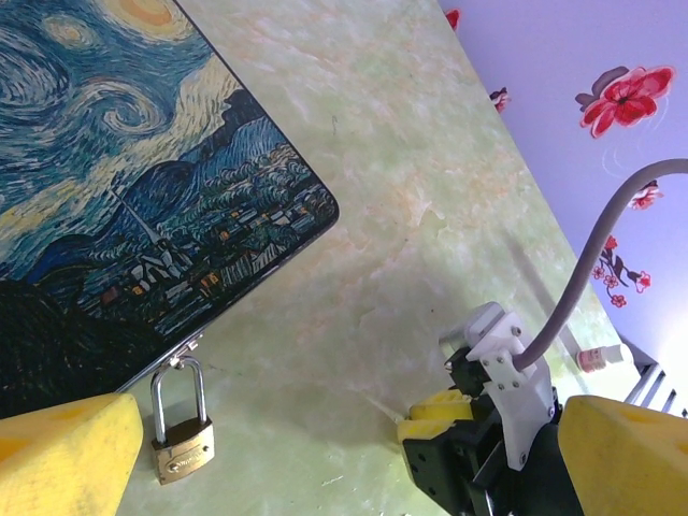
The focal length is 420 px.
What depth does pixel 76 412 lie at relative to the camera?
0.080 m

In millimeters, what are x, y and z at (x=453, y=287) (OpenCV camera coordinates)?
(109, 30, 422)

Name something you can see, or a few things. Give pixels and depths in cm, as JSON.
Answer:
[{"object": "starry-night box", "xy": [119, 194], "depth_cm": 18.0}, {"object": "small brass padlock", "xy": [181, 443], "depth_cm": 20.9}]

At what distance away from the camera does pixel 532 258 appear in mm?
537

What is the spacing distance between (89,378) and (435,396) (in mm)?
243

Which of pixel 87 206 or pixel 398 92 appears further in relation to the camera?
pixel 398 92

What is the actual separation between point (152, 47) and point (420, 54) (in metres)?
0.458

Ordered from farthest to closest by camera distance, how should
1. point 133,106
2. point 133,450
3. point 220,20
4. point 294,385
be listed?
point 220,20 → point 294,385 → point 133,106 → point 133,450

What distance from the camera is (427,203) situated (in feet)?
1.491

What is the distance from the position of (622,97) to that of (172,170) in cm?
64.7

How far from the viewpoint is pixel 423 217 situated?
0.440m

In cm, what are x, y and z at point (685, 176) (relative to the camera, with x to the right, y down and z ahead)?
(45.9, -10.9, 56.2)

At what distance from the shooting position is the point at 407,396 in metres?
0.336

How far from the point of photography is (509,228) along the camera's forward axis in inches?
21.01

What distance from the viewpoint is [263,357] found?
280mm

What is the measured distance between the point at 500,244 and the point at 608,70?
1.085 feet

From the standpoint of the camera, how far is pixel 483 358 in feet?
0.715

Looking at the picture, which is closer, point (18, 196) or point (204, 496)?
point (18, 196)
